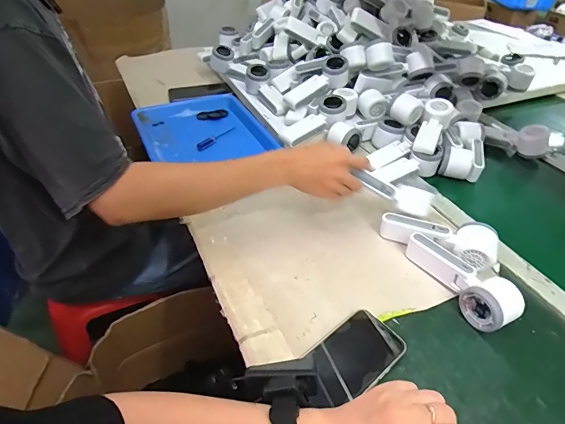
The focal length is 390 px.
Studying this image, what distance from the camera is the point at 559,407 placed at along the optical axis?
0.435 m

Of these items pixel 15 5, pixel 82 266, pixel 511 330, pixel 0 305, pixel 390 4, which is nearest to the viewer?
pixel 15 5

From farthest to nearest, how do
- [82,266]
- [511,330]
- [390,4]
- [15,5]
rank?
[390,4], [82,266], [511,330], [15,5]

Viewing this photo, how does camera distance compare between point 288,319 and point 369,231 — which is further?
point 369,231

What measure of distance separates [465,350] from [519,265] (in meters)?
0.193

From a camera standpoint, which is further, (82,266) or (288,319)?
(82,266)

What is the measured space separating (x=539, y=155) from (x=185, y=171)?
0.777 m

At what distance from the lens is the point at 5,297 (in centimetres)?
128.4

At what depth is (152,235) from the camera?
0.766m

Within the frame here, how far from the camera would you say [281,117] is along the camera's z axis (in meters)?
0.892

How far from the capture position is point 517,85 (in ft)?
3.472

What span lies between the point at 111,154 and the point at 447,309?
49.6cm

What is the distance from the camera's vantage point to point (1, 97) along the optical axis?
0.449 m

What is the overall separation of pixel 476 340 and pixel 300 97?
0.600 meters

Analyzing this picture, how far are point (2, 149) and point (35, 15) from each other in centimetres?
20.6

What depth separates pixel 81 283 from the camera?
0.771m

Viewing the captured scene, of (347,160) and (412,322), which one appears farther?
(347,160)

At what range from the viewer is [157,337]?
0.946 m

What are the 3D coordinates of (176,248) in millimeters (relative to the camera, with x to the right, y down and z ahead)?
(-221, 77, 807)

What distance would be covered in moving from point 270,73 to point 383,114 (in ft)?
0.985

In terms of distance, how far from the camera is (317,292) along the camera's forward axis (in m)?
0.541

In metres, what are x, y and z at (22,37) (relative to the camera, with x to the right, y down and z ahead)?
(-0.314, -0.211, 0.465)

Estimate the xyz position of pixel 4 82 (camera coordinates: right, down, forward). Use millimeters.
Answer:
(-307, -143, 424)
